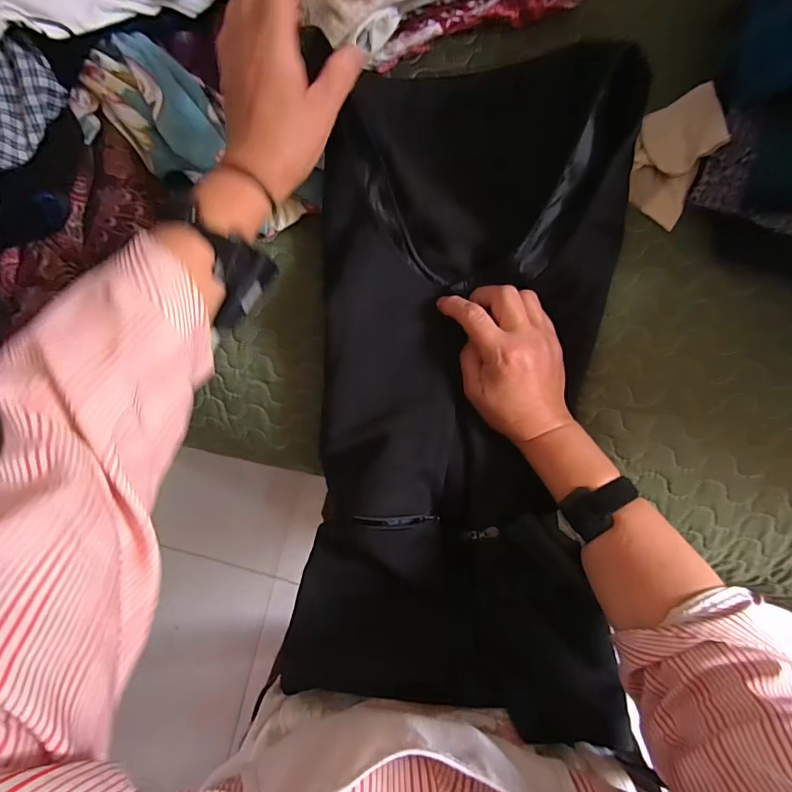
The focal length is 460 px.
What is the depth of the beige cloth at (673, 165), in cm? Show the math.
Edge pixels: (712, 82), (633, 206)
True span ≈ 12.6 cm
Span in the image = √((712 - 633)² + (206 - 82)²) = 147 px
Distance from the camera = focal length · true span / span in the image = 460 · 12.6 / 147 = 39.4 cm
